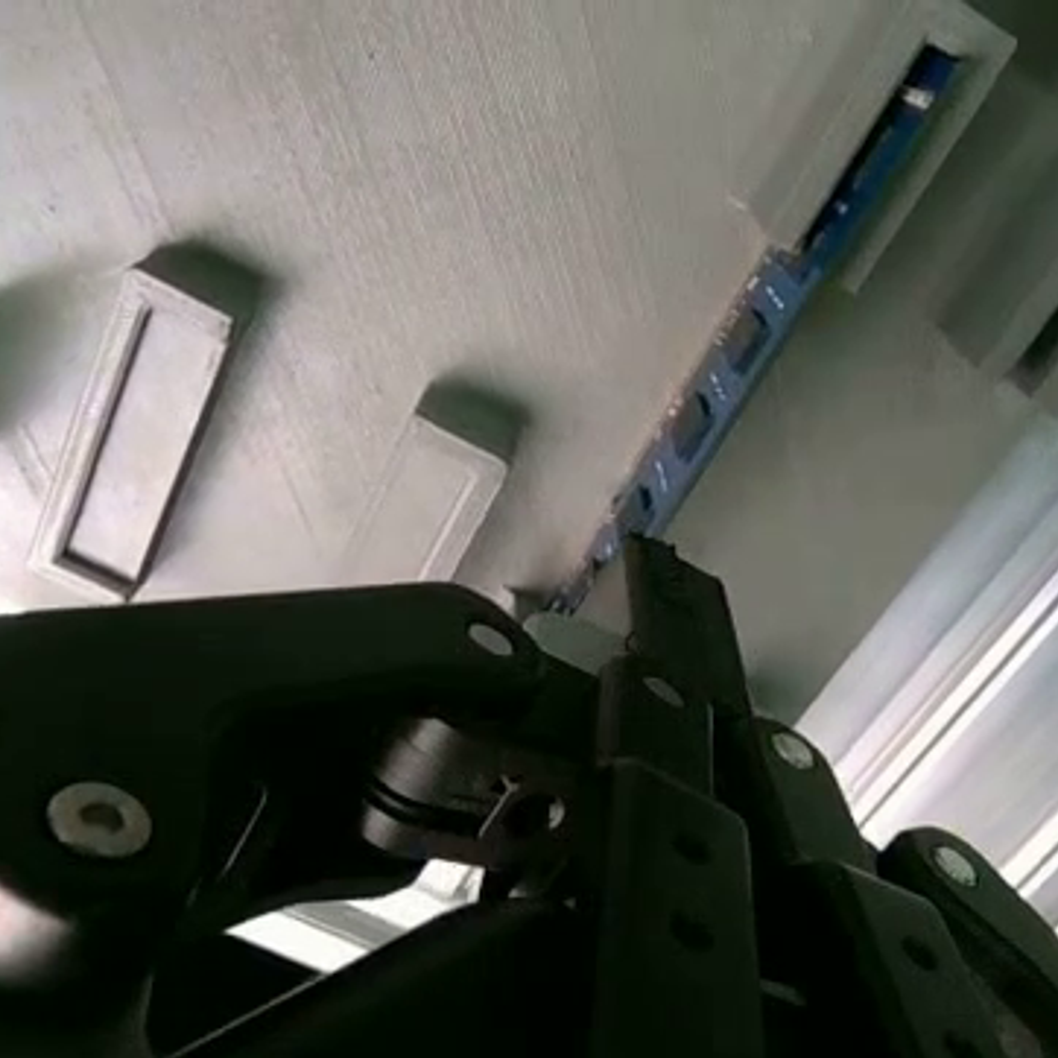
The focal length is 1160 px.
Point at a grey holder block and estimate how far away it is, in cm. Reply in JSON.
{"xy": [185, 305], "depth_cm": 17.3}
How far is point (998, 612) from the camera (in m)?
0.216
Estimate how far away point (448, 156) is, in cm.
17.2
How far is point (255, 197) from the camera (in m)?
0.176
